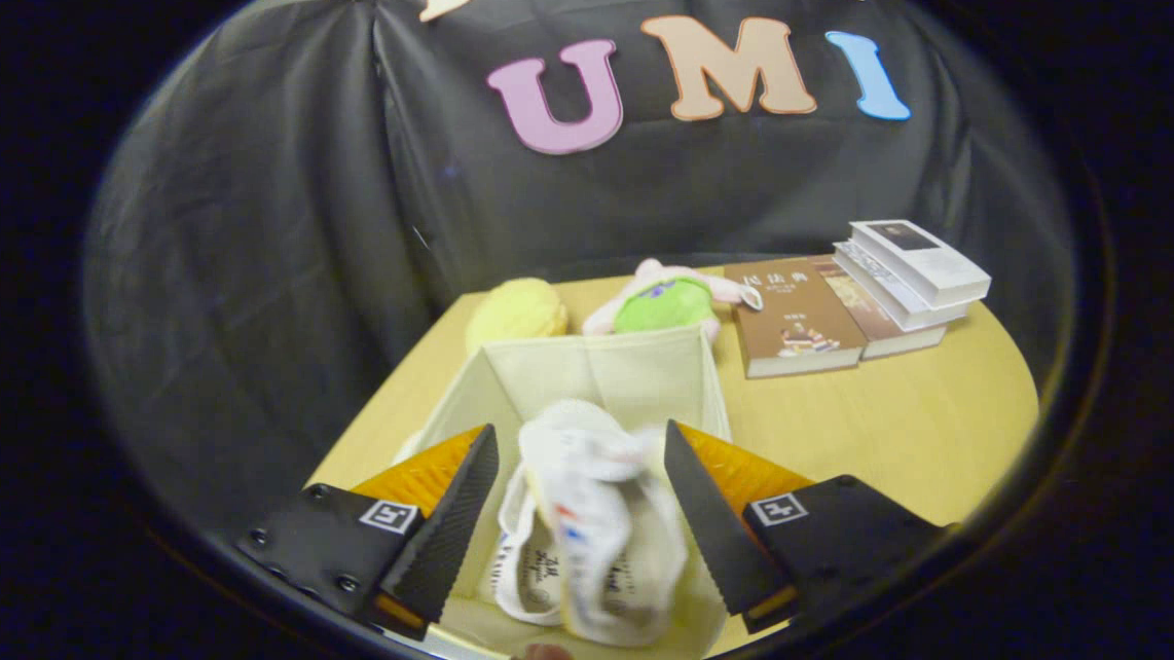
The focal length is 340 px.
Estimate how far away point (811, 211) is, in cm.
59.2
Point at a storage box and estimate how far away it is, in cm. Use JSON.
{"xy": [643, 373], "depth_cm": 26.3}
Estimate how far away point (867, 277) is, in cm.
39.5
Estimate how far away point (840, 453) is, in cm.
23.2
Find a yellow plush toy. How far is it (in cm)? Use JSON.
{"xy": [519, 312], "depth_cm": 50.8}
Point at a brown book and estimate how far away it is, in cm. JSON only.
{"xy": [803, 337], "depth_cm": 34.9}
